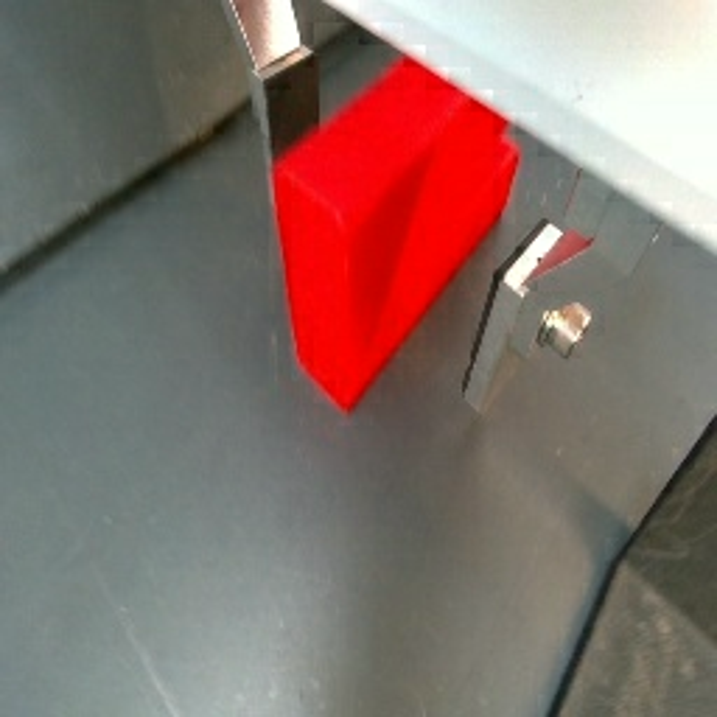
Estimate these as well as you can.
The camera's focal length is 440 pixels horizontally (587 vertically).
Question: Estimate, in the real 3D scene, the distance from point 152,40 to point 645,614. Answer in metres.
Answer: 0.235

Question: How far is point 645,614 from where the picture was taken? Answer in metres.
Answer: 0.113

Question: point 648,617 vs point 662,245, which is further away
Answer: point 662,245

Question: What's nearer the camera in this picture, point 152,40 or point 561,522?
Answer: point 561,522

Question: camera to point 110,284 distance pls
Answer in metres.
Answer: 0.171

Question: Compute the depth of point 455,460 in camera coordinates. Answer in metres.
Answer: 0.139

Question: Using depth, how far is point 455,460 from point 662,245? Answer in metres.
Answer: 0.120

